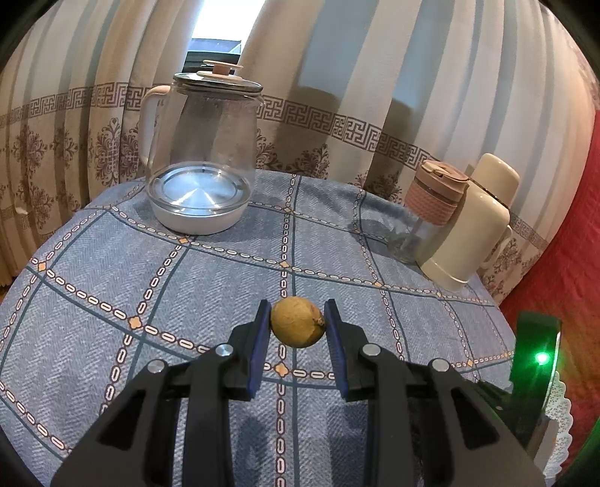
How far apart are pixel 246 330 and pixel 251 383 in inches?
1.15

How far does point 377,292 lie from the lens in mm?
276

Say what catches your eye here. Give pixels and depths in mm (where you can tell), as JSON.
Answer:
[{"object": "white lace-edged fruit basket", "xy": [561, 405]}, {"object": "pink sleeve", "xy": [431, 210], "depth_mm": 300}, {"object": "blue checked tablecloth", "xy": [188, 285], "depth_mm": 201}, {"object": "small yellow-brown lemon", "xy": [297, 326], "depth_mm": 109}, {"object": "cream thermos", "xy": [473, 225], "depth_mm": 290}, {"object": "glass kettle", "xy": [203, 165]}]

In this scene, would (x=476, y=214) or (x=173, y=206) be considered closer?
(x=173, y=206)

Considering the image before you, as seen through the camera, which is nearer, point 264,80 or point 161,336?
point 161,336

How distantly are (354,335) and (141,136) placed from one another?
1.199ft

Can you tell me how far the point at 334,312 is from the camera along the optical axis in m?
0.107

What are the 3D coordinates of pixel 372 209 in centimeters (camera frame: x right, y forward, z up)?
(14.8, 43.3, 7.5)

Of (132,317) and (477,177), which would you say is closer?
(132,317)

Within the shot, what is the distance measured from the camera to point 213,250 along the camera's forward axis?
0.258 metres

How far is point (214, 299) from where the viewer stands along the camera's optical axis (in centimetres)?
20.0

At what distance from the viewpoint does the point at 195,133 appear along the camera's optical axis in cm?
22.6

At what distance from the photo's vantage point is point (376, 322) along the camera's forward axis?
23.4cm

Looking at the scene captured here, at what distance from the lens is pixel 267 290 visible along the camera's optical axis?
231 mm

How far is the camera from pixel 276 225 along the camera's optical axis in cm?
33.4

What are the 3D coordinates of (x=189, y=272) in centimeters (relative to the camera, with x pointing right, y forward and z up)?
(-10.9, 21.5, -2.6)

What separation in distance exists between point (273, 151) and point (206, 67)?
256mm

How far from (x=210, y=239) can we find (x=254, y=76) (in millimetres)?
289
